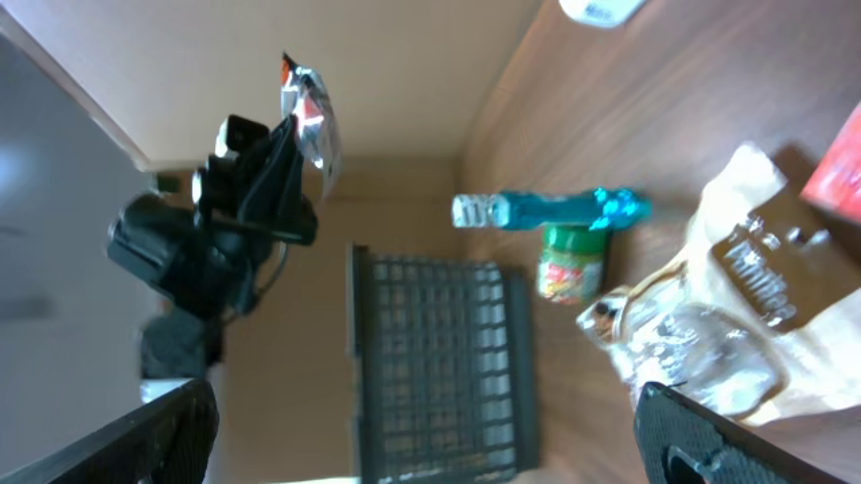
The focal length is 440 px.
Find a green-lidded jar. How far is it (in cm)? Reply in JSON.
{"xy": [569, 277], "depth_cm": 45.4}
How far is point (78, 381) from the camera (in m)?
2.09
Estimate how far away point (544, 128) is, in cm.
62.8
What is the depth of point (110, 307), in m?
2.16
